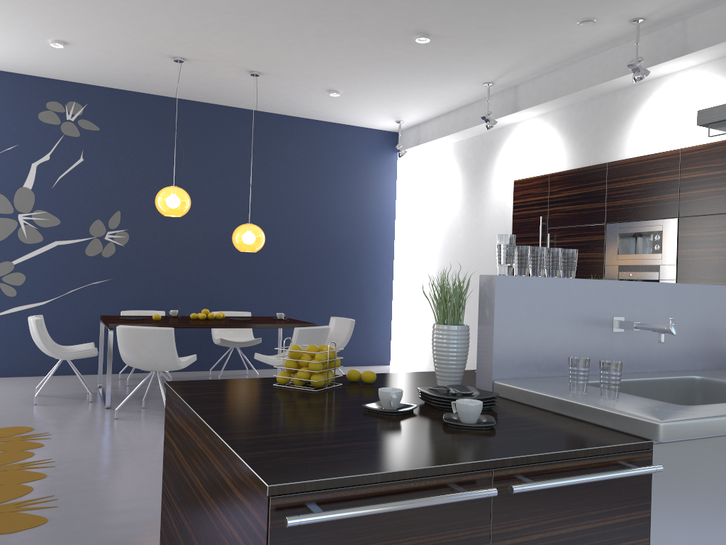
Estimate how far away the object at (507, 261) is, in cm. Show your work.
Edges: (506, 244), (504, 275)
True size: about 12.1 cm
Apparent size = sqrt((506 - 504)^2 + (275 - 244)^2) = 31 px
Focal length: about 630 px
Depth = focal length * true size / apparent size = 630 * 12.1 / 31 = 245.9 cm
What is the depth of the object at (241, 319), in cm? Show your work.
Edges: (227, 318), (251, 318)
True size: about 25.8 cm
Apparent size = 251 - 227 = 24 px
Depth = focal length * true size / apparent size = 630 * 25.8 / 24 = 677.2 cm
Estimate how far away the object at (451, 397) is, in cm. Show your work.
Edges: (419, 394), (498, 397)
True size: about 26.7 cm
Apparent size = sqrt((498 - 419)^2 + (397 - 394)^2) = 79 px
Depth = focal length * true size / apparent size = 630 * 26.7 / 79 = 212.9 cm
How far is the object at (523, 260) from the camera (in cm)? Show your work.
Edges: (523, 245), (522, 275)
True size: about 12.0 cm
Apparent size = sqrt((523 - 522)^2 + (275 - 245)^2) = 30 px
Depth = focal length * true size / apparent size = 630 * 12.0 / 30 = 252.0 cm
